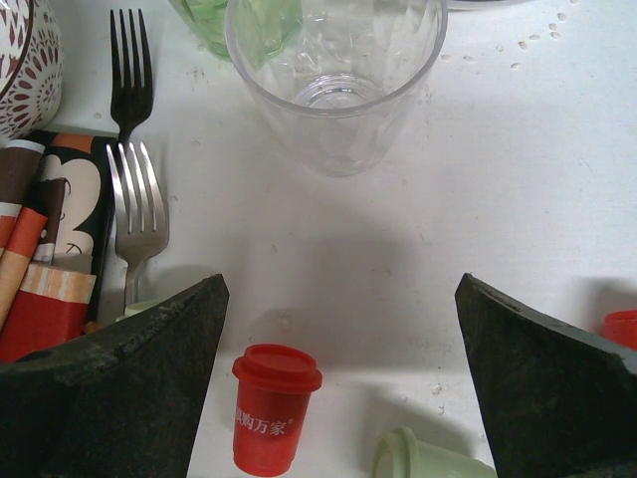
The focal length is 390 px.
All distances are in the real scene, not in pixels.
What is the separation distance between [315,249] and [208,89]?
110 mm

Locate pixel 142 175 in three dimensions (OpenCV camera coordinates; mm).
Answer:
(-91, -33, 200)

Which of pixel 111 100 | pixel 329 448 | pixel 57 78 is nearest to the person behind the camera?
pixel 329 448

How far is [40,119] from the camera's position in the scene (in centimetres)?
19.2

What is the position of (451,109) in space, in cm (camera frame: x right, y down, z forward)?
(6.8, -6.7, 19.8)

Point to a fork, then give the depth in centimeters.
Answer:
(137, 214), 19.4 centimeters

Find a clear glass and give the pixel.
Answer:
(335, 81)

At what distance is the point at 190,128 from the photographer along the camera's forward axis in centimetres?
21.0

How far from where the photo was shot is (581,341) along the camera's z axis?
7.3 centimetres

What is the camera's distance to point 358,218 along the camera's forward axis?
7.41 inches

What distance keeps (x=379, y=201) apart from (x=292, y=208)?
0.141 feet

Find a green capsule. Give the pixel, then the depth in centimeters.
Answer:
(428, 455), 13.6 centimeters

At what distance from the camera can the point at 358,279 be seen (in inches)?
7.12

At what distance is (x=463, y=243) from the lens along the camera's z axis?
180mm

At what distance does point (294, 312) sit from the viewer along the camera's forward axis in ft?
0.591

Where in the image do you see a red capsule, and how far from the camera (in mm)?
(274, 409), 140 mm

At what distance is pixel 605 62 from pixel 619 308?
0.408ft

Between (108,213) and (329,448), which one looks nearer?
(329,448)

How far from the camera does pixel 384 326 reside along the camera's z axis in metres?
0.175

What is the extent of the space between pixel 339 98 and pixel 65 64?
16.4 centimetres

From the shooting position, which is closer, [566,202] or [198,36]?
[566,202]
